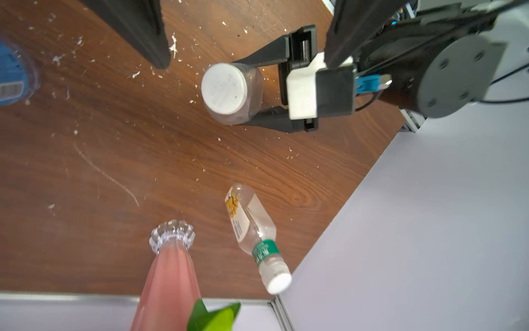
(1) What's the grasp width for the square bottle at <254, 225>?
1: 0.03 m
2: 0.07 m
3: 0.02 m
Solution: 2
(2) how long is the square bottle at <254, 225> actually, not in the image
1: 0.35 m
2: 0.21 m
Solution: 2
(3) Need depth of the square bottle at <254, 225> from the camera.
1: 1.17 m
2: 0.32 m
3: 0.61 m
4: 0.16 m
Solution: 2
